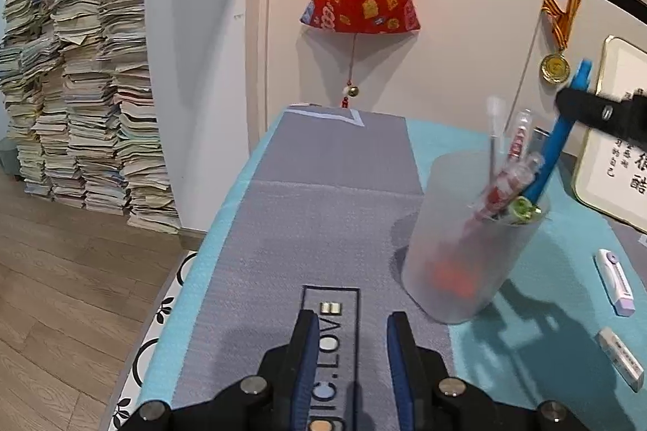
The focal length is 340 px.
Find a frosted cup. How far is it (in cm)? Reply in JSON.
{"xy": [461, 257], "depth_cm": 18.3}
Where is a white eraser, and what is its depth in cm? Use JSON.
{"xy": [608, 265], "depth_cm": 26.3}
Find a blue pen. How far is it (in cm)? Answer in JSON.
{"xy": [562, 128], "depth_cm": 15.1}
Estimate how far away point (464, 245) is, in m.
0.178
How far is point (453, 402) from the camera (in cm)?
7.2
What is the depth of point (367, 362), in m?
0.194
